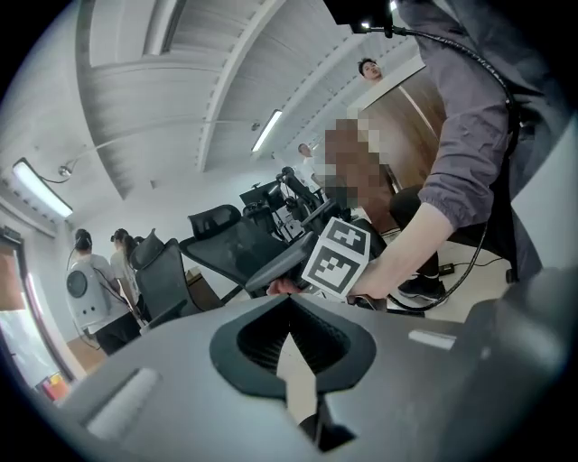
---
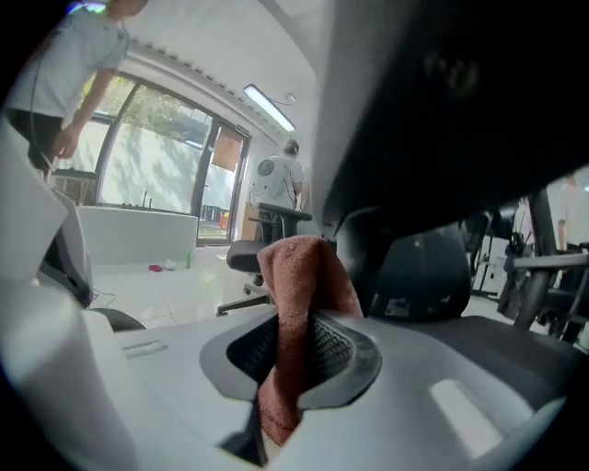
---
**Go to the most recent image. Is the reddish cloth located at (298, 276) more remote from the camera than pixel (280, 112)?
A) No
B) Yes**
A

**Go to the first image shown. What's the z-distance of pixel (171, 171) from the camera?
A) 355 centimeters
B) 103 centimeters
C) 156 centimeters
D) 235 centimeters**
D

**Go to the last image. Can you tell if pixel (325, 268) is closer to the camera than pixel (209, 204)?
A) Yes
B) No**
A

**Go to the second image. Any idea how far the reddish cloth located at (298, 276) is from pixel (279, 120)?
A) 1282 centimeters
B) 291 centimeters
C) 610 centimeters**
B

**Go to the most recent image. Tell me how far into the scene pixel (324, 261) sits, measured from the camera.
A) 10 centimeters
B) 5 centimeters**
A

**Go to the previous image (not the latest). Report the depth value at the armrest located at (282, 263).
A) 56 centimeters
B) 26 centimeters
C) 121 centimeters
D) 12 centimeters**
B

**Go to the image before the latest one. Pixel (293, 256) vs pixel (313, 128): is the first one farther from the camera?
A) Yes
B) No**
B

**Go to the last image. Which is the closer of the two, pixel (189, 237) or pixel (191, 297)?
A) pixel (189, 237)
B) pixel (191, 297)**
B

